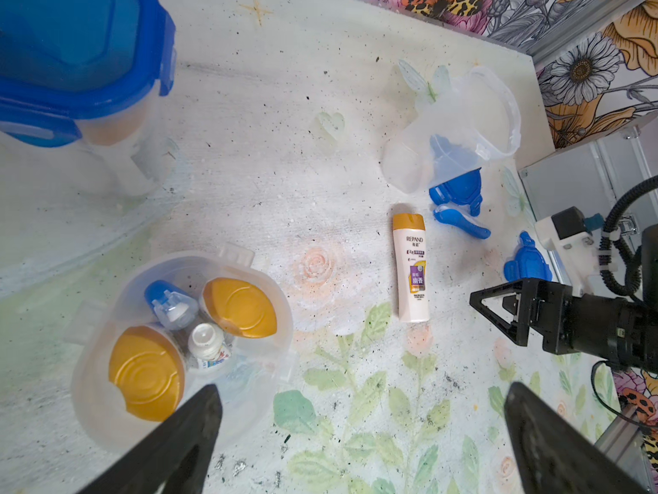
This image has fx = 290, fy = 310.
To center on the blue lid near <68, 54>, the arm must translate left.
To line the gripper up with the blue lid near <68, 54> in its own frame, it must move 9.7 centimeters up.
From the lens, the blue lid near <68, 54> is about 11.1 centimeters away.
